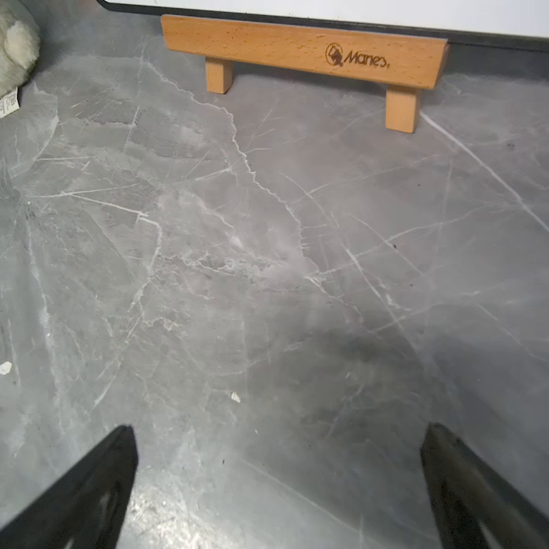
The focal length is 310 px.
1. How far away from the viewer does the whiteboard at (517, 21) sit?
0.145m
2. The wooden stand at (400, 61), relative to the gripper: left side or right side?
right
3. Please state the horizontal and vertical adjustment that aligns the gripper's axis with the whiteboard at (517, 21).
0.115m to the right and 0.120m up
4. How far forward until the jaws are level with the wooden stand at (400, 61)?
0.125m
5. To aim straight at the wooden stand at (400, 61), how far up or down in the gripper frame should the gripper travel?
0.106m up
